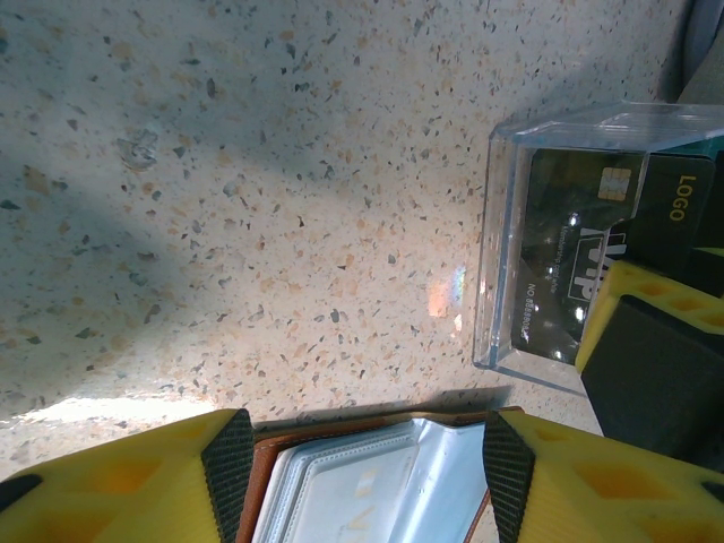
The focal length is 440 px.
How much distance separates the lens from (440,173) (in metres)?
0.15

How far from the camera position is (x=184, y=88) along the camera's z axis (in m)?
0.09

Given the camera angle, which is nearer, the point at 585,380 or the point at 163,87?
the point at 163,87

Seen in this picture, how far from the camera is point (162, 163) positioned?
9.2cm

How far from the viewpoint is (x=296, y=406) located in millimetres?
141

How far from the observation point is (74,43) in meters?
0.08

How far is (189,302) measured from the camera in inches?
4.19

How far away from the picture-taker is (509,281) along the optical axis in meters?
0.18

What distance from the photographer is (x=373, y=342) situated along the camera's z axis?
15.4 centimetres

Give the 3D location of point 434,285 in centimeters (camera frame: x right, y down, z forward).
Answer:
(2.7, 0.5, 16.5)

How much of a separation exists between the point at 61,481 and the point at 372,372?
0.11 m

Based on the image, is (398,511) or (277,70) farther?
(398,511)

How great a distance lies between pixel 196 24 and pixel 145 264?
0.167 feet

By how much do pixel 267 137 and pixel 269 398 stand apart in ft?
0.25

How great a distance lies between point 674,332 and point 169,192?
0.12 metres

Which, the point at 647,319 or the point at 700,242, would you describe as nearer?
the point at 647,319

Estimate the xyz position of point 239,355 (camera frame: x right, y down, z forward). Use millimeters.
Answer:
(-34, 23, 121)
